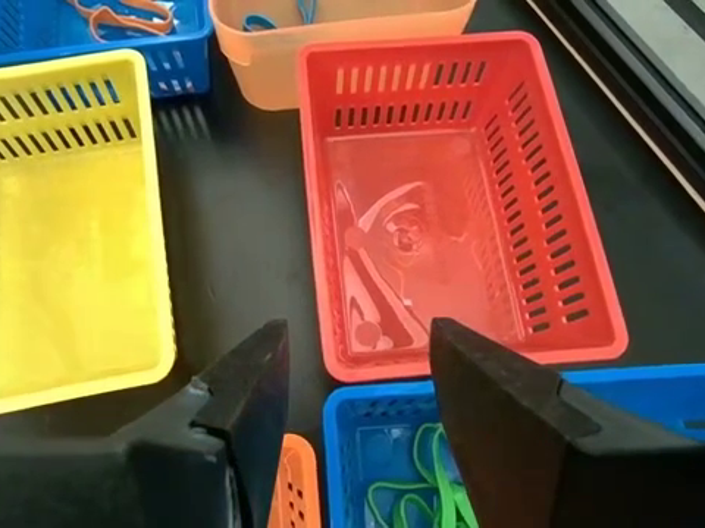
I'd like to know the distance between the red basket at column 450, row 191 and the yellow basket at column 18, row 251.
roughly 0.227 metres
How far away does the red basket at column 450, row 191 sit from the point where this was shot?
roughly 0.262 metres
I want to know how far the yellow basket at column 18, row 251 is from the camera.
roughly 0.229 metres
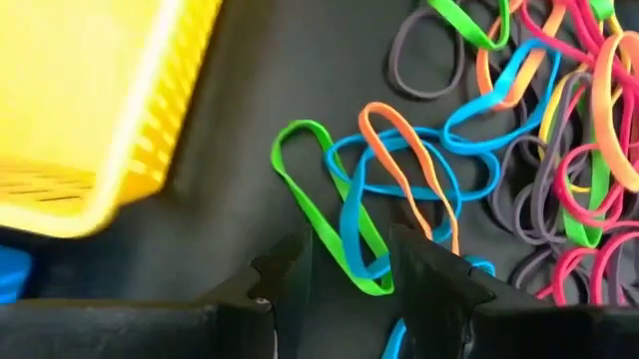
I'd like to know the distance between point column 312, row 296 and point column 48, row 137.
roughly 0.120 metres
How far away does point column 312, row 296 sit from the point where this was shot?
roughly 0.131 metres
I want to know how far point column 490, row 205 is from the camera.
roughly 0.143 metres
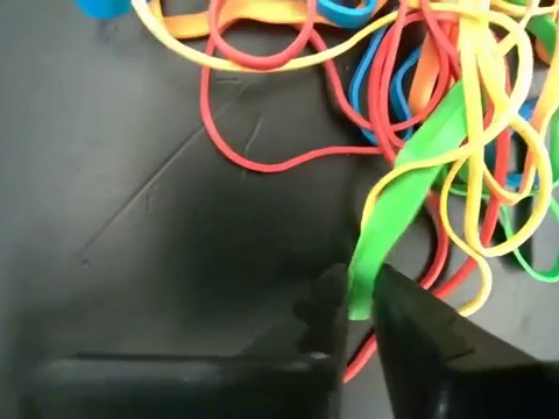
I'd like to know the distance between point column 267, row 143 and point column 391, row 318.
roughly 0.061 metres
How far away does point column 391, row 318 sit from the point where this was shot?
roughly 0.069 metres
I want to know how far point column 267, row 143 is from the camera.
roughly 0.109 metres
